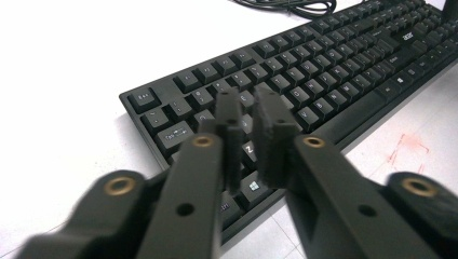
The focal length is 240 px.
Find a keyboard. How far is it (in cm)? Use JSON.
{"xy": [346, 64], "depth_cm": 22.5}
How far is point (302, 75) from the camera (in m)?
0.206
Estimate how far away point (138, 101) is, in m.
0.167
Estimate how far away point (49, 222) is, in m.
0.136
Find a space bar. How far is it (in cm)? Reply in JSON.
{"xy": [344, 123], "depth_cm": 18.6}
